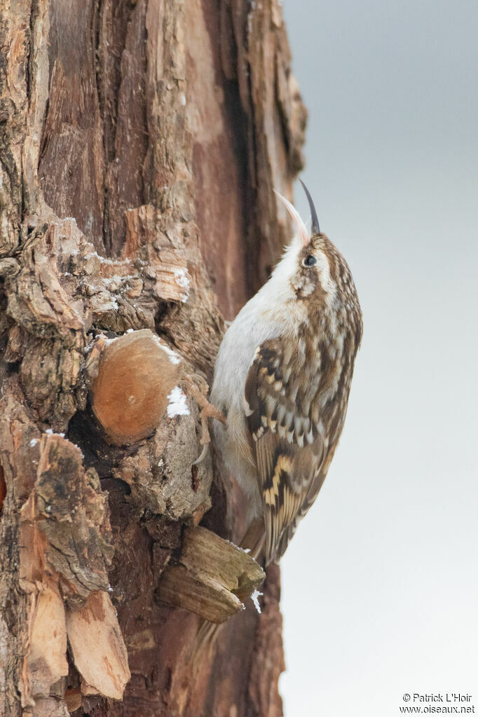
what depth is the bird at
0.285 metres.

For the point at (87,66) and the point at (226,257), which is farther from the camera?
The point at (226,257).

Distance of the point at (258,355) from the lens?
0.283 metres.

